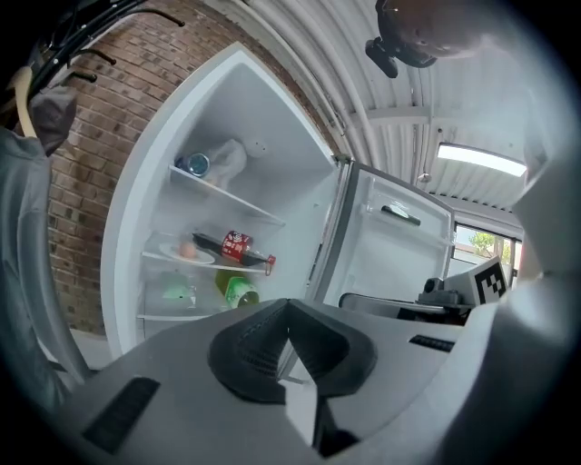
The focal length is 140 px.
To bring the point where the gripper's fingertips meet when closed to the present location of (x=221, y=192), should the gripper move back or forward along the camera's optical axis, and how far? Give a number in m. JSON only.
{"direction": "forward", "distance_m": 0.214}

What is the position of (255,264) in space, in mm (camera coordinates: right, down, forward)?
(-118, 115, 469)

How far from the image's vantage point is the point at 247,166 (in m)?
0.594

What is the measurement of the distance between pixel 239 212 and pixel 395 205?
0.649 m

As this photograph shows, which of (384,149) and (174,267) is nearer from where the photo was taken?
(174,267)

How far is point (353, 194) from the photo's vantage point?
392mm

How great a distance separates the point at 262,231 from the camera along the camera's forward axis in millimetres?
598

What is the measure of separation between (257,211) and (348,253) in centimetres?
30.2

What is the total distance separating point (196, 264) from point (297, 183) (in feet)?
1.506

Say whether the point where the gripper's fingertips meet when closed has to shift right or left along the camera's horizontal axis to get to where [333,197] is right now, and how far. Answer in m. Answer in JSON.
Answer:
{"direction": "right", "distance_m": 0.140}

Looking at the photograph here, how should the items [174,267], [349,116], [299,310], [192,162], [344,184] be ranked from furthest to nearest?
[349,116], [174,267], [344,184], [192,162], [299,310]

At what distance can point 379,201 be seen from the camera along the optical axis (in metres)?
0.330

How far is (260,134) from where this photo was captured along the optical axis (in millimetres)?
362

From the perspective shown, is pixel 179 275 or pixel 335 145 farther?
pixel 335 145

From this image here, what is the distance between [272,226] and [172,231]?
1.381 ft

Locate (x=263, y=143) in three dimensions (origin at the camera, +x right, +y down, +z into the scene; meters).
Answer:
(-0.083, -0.291, 0.397)

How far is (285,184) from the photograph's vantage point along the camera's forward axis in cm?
59.1

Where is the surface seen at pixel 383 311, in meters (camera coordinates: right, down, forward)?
(0.085, 0.071, 0.100)

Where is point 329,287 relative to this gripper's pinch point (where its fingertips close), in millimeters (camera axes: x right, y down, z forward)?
(106, 105, 259)

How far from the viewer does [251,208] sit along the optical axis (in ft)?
1.341

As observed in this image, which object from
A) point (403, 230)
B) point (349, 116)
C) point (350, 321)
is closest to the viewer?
point (350, 321)

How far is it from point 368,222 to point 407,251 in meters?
0.162

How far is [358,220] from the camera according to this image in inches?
14.57

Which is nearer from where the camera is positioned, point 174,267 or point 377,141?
point 174,267

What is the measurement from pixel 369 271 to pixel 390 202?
20.0 cm

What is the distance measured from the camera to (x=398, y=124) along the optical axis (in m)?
1.133

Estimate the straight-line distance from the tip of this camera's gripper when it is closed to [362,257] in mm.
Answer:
312
